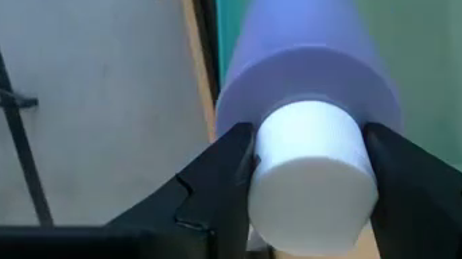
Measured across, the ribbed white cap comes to 24mm.
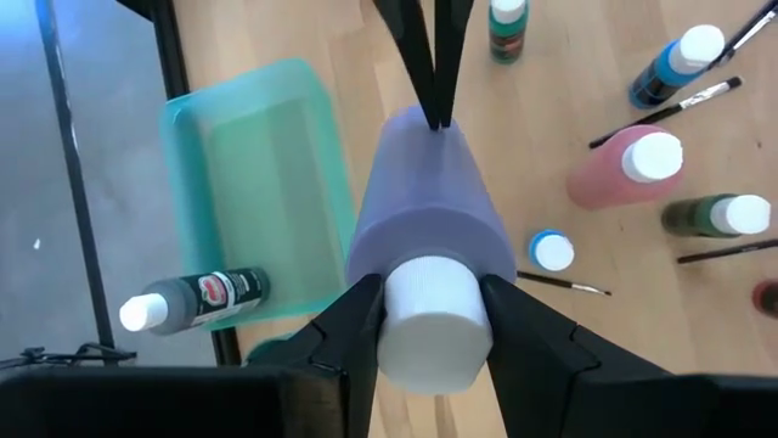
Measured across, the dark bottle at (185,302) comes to 43mm.
